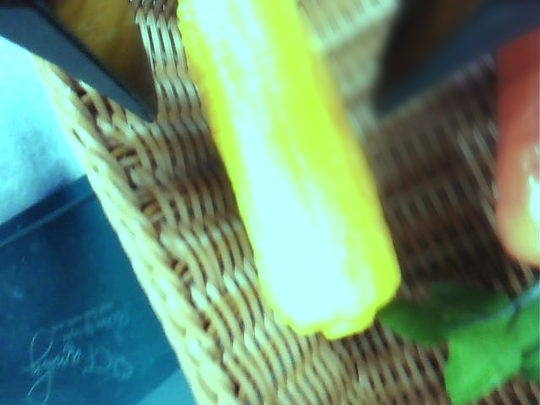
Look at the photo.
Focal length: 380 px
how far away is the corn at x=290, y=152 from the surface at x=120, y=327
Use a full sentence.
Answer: Measured point to point, the surface at x=120, y=327 and the corn at x=290, y=152 are 6.1 in apart.
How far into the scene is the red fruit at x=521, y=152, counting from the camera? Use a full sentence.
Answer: The distance between the camera and the red fruit at x=521, y=152 comes out to 4.2 in.
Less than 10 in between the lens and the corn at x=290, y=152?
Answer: Yes
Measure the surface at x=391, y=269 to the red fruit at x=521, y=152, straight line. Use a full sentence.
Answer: The surface at x=391, y=269 and the red fruit at x=521, y=152 are 1.9 in apart.
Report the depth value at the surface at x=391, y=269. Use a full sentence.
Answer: The range from the camera to the surface at x=391, y=269 is 4.7 in.
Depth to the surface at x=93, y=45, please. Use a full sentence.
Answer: The z-distance from the camera to the surface at x=93, y=45 is 3.3 in.
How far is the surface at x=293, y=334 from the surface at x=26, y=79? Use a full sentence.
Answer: The surface at x=26, y=79 lies at a distance from the surface at x=293, y=334 of about 7.7 in.
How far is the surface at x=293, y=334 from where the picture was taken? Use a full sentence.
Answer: Along the camera's viewing axis, the surface at x=293, y=334 is 5.8 in out.
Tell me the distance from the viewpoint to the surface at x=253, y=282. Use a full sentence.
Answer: The range from the camera to the surface at x=253, y=282 is 5.7 in.
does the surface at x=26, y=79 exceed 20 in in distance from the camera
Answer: No
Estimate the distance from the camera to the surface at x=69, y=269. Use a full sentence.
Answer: The z-distance from the camera to the surface at x=69, y=269 is 8.6 in.
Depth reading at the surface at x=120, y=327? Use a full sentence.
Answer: Seen from the camera, the surface at x=120, y=327 lies at a depth of 8.4 in.
